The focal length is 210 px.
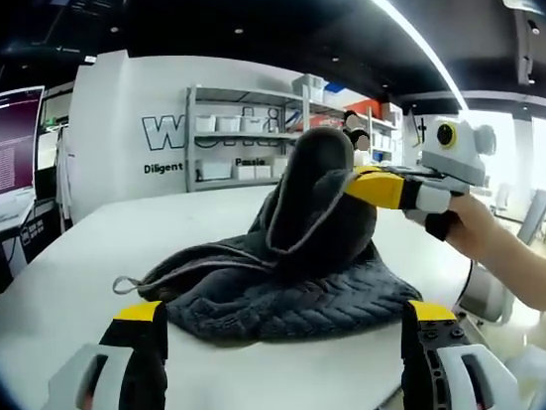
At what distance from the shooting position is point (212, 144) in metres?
2.76

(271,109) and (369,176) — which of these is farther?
(271,109)

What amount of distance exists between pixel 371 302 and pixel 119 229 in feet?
1.97

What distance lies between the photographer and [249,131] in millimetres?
2563

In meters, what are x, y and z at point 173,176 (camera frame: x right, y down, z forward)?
(-1.323, -0.390, 2.570)

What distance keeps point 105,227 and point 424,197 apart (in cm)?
71.3

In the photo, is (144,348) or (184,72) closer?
(144,348)

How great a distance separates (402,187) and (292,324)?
0.14 m

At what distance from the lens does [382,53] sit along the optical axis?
2542mm

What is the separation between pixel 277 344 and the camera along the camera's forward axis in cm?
15.0

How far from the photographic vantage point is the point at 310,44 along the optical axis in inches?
97.66

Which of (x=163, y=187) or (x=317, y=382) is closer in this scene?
(x=317, y=382)

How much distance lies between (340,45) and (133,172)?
11.597ft

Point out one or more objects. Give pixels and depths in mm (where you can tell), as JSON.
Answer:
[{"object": "dark grey towel", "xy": [279, 283], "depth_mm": 212}, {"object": "white tabletop", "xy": [71, 274]}]

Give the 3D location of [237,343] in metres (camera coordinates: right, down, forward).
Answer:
(-0.032, 0.119, 0.151)

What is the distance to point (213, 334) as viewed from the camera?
15.2cm

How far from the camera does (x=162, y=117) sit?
233.6 centimetres

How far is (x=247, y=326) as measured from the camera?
0.504 ft
